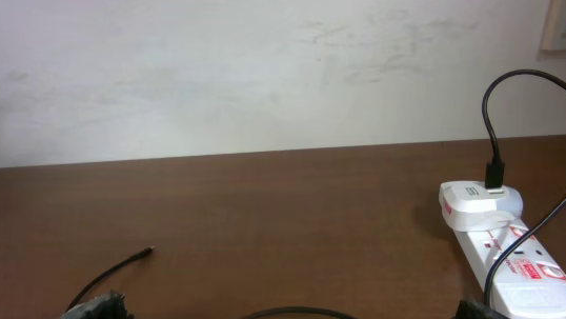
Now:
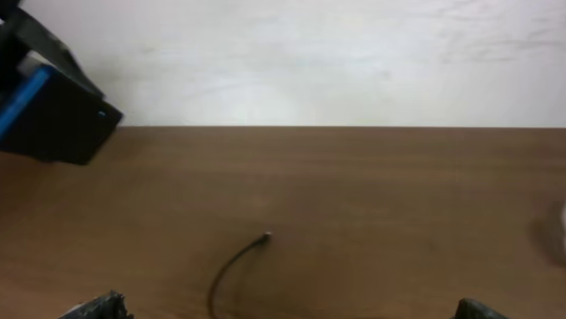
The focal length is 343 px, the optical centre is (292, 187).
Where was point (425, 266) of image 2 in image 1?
[320, 256]
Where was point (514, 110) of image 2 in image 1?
[389, 127]
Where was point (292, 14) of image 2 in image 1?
[179, 39]
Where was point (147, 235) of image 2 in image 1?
out of view
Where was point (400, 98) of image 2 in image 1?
[289, 121]
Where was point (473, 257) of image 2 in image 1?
[366, 241]
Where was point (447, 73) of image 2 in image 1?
[328, 94]
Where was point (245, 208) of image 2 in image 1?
[126, 230]
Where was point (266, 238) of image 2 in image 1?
[149, 252]
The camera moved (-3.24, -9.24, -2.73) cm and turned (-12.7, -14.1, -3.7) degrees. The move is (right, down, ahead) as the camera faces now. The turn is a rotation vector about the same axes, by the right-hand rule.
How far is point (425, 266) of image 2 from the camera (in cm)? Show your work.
Same point in image 1: (320, 256)
Lens distortion: small
With the camera's turn undone = (320, 256) rotated by (12.7, 14.1, 3.7) degrees = (405, 185)
Disparity in y = 185 − 266 = -81 px
Pixels from centre = 185 − 187 = -2 px
Depth = (focal length × move down − pixels from centre × move ahead) / disparity = (343 × (-9.24) − (-2) × (-2.73)) / (-81) = (-3169.32 − 5.46) / (-81) = -3174.78 / (-81) = 39.2 cm
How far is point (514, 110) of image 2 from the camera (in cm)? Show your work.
Same point in image 1: (389, 127)
Lens distortion: small
With the camera's turn undone = (389, 127) rotated by (12.7, 14.1, 3.7) degrees = (508, 42)
Disparity in y = 42 − 110 = -68 px
Pixels from centre = 42 − 187 = -145 px
Depth = (focal length × move down − pixels from centre × move ahead) / disparity = (343 × (-9.24) − (-145) × (-2.73)) / (-68) = (-3169.32 − 395.85) / (-68) = -3565.17 / (-68) = 52.4 cm
